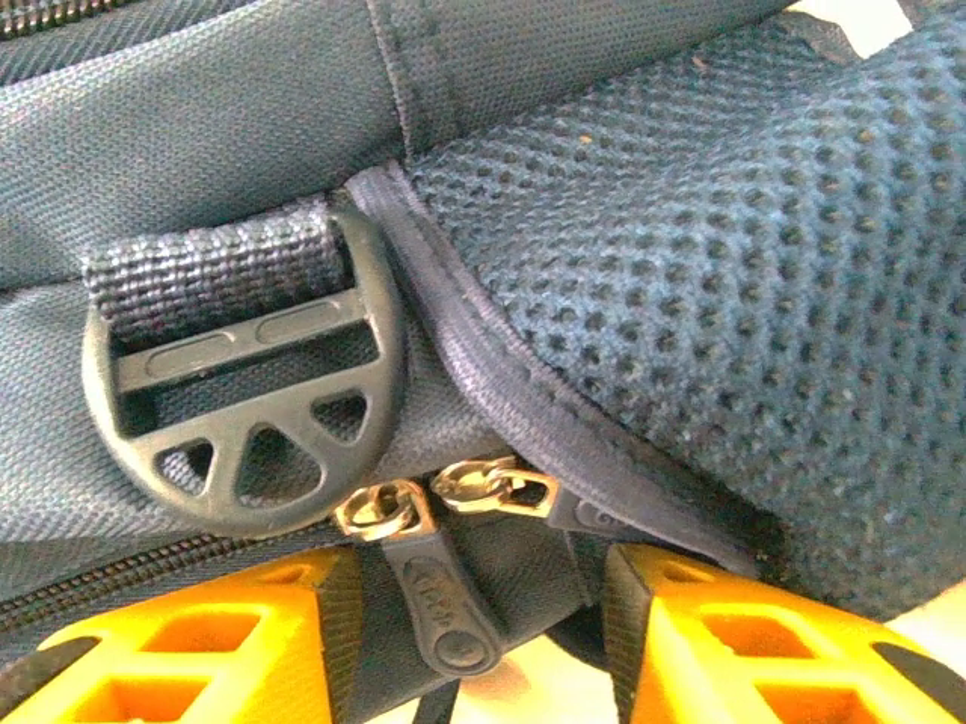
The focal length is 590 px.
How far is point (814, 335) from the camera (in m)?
0.068
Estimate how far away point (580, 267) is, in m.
0.071
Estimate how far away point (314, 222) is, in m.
0.074
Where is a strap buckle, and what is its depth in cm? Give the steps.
Pixel: (112, 376)
Endpoints: (112, 452), (402, 335)
Size in pixels = sqrt((402 - 112)**2 + (452 - 335)**2) = 313 px
Real size ~ 3.6 cm
Depth = focal length * real size / size in pixels = 590 * 3.6 / 313 = 6.8 cm
